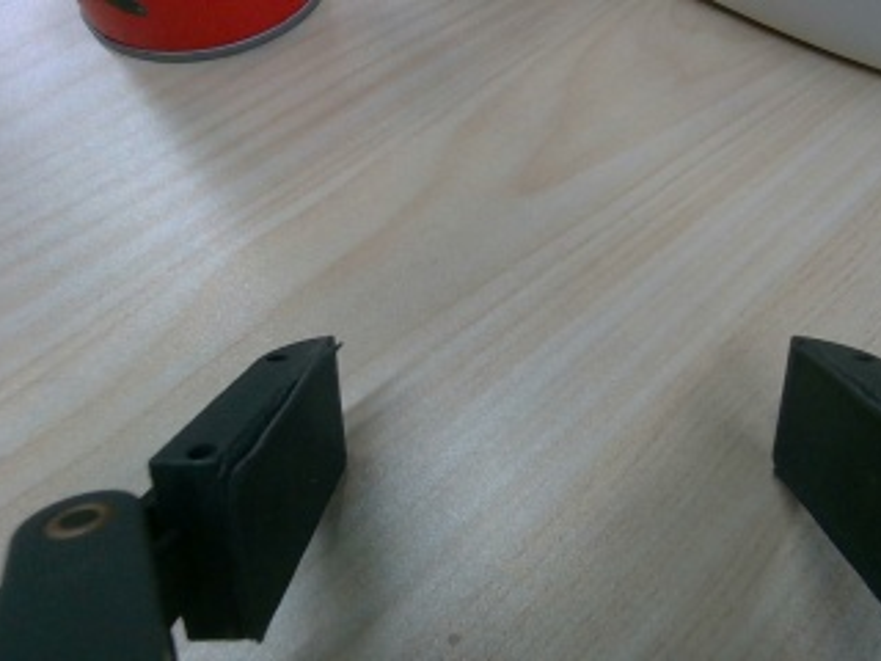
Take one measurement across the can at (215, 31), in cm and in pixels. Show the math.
Real size ≈ 5.0 cm
Edge pixels: (92, 31), (284, 31)
Size in pixels = 284 − 92 = 192 px
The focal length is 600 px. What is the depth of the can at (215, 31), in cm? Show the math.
Distance from the camera = focal length × real size / size in pixels = 600 × 5.0 / 192 = 15.6 cm
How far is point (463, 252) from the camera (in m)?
0.13
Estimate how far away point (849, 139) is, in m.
0.15
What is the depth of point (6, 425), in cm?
10.9
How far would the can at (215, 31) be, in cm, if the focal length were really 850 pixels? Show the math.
Distance from the camera = focal length × real size / size in pixels = 850 × 5.0 / 192 = 22.1 cm
